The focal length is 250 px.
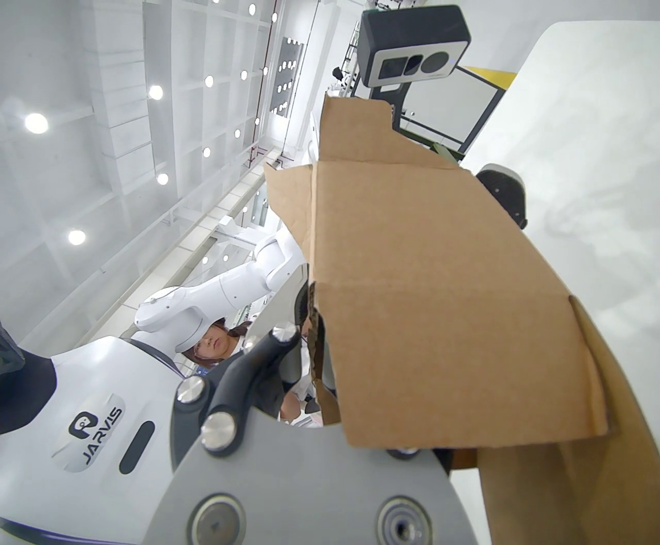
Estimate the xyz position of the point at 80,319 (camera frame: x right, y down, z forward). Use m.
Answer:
(-4.111, 1.046, 3.727)

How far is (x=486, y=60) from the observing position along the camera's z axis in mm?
1594

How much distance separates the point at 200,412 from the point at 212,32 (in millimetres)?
6191

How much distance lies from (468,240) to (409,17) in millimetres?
157

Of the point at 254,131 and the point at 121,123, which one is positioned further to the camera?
the point at 254,131

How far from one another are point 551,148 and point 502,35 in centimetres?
198.9

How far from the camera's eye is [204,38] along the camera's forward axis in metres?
4.130

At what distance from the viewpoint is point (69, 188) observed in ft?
11.144

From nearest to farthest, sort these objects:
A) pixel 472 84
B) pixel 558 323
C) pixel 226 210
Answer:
pixel 558 323 < pixel 472 84 < pixel 226 210

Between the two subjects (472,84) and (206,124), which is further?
(206,124)

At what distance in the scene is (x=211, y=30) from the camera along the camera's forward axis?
415.7cm

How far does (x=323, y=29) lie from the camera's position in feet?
16.192

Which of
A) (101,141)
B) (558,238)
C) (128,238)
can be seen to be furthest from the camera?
(128,238)

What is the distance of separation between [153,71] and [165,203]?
2.256 metres

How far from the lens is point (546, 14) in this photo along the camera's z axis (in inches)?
44.55

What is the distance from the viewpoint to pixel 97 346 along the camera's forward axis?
1.302 ft

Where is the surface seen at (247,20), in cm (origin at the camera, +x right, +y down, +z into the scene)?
(-167.6, -475.3, 470.8)

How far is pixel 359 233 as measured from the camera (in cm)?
8.0

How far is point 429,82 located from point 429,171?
4.748 ft

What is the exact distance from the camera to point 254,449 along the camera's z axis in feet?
0.170

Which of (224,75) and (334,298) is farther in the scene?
(224,75)

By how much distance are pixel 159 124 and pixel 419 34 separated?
559.2cm

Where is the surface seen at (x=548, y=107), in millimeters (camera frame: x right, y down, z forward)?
(283, -192, 298)
